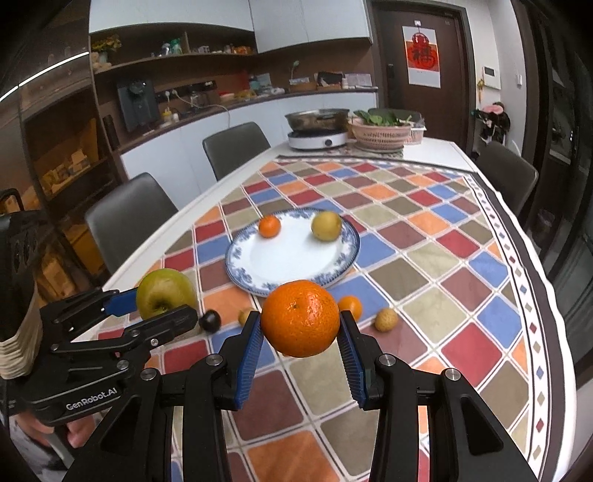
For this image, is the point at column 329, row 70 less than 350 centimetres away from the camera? Yes.
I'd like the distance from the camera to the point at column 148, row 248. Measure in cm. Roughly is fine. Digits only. 46
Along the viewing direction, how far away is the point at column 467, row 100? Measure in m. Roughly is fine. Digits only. 1.33
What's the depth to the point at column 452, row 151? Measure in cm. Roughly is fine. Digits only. 73
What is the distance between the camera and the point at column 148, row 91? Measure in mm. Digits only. 925
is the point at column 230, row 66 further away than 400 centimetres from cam No.
